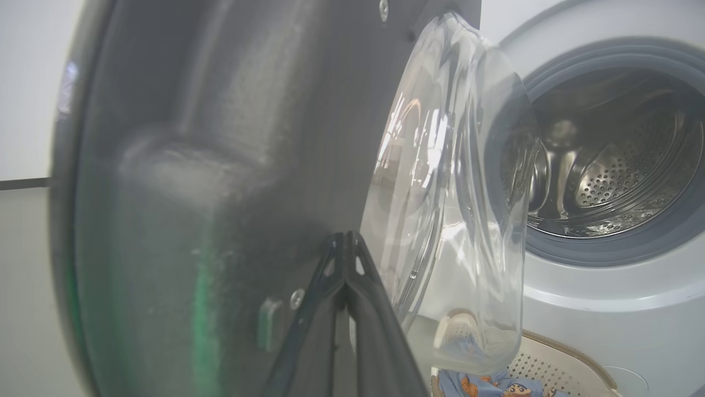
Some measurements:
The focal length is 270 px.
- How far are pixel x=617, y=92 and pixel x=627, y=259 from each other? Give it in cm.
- Close to 24.6 cm.
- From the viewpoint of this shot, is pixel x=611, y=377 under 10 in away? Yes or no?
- no
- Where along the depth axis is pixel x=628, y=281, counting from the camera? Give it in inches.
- The camera is 15.4 in from pixel x=628, y=281.
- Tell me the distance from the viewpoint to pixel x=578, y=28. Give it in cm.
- It's 31.2 cm away.
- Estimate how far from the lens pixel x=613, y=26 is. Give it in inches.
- Around 11.6 in.
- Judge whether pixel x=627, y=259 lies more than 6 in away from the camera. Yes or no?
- yes
